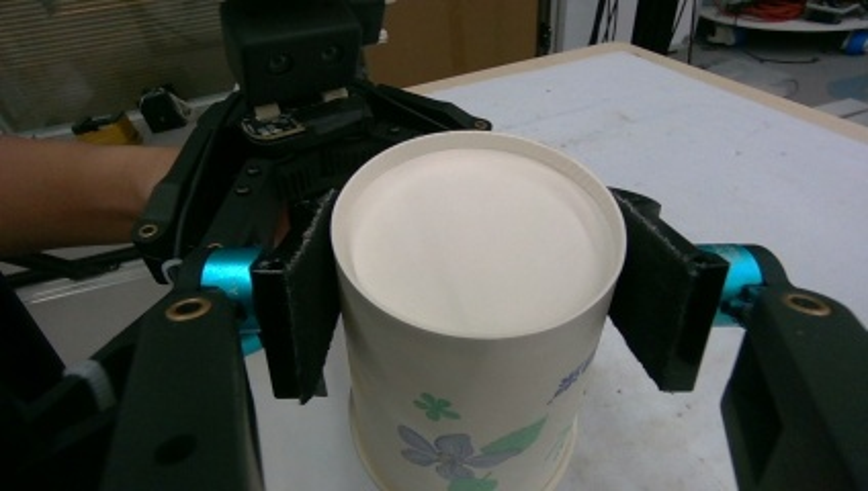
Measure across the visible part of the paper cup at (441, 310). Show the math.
Real size ≈ 4.9 cm
Opposite edges: (342, 310), (606, 310)
Size in pixels = 606 − 342 = 264 px
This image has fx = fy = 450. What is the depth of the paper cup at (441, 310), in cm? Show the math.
Depth = focal length × real size ÷ size in pixels = 450 × 4.9 ÷ 264 = 8.4 cm
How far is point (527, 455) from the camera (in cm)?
9.8
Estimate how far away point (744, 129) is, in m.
0.401
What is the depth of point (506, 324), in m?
0.075
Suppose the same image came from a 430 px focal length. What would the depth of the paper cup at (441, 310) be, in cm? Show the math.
Depth = focal length × real size ÷ size in pixels = 430 × 4.9 ÷ 264 = 8.0 cm
